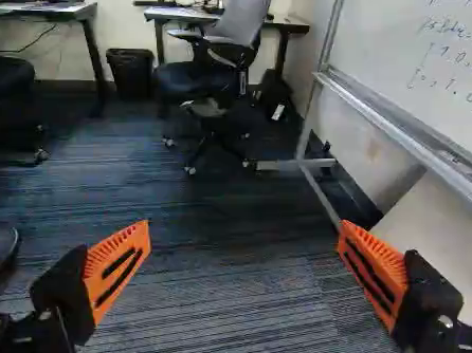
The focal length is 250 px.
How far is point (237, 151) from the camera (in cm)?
174.6
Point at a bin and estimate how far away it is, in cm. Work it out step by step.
Pixel: (131, 73)
Endpoints: (129, 49), (129, 100)
Span in the image = 100 - 49 = 51 px
True span ≈ 46.0 cm
Depth = focal length × true span / span in the image = 250 × 46.0 / 51 = 225.5 cm
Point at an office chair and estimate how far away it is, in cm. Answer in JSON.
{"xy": [229, 22], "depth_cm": 140.9}
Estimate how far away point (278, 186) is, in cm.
160.5
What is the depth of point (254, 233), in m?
1.306
